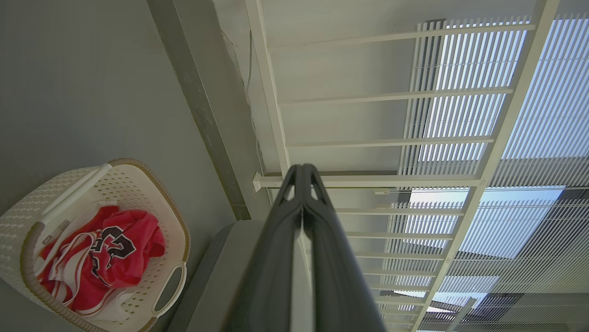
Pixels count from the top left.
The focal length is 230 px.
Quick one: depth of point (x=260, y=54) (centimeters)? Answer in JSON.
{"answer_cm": 72.3}
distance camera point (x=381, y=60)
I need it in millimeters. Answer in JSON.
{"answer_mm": 899}
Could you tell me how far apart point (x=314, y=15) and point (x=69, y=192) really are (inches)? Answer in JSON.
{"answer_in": 34.6}
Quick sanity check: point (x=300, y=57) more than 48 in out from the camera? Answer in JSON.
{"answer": false}
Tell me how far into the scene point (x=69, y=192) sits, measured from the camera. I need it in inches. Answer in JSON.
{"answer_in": 10.9}
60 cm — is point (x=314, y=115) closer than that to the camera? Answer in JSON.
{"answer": false}
